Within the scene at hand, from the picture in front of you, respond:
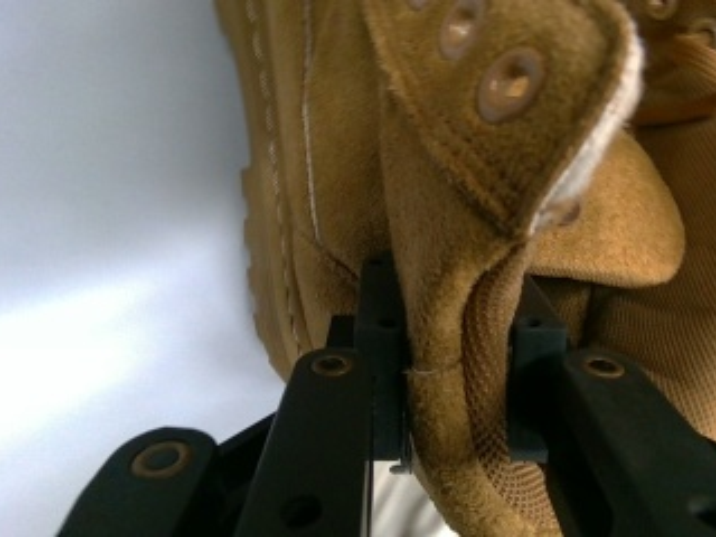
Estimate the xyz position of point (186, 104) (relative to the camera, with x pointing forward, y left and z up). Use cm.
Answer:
(17.5, 6.0, 5.8)

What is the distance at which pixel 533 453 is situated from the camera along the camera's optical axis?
0.08 m

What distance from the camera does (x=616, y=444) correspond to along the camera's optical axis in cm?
5.6

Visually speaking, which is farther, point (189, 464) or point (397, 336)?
point (397, 336)

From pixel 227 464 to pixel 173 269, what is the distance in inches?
5.16

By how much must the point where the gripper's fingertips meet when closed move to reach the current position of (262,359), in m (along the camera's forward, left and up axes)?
(0.095, 0.058, -0.031)

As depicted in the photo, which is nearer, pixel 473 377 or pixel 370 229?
pixel 473 377

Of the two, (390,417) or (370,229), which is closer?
(390,417)

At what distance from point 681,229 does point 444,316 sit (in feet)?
0.22

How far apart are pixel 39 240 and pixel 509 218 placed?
16.0cm

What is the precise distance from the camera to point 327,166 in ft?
0.39

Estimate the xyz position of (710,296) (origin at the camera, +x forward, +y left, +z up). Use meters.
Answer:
(0.094, -0.072, -0.006)

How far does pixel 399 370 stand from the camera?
3.25 inches

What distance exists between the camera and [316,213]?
0.12 meters

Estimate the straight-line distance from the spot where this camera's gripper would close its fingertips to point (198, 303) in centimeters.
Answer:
11.3

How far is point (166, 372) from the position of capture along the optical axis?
0.19m

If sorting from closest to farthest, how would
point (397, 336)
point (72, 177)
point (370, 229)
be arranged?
point (397, 336), point (370, 229), point (72, 177)

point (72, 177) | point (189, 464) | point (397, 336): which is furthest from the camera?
point (72, 177)

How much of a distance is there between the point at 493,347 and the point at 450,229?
0.067ft

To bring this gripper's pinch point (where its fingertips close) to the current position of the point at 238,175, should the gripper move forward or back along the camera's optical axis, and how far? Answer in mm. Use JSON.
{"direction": "forward", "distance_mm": 75}

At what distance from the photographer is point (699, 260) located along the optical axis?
97 millimetres

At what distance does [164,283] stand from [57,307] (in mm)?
34

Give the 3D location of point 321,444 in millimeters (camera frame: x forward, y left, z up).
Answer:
(59, 4, -21)

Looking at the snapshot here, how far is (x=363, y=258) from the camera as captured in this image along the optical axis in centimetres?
11.5

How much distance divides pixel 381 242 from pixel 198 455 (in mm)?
62

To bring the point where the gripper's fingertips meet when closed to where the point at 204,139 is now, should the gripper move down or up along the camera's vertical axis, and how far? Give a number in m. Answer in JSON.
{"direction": "up", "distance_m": 0.054}

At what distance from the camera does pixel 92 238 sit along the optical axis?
17.3 centimetres
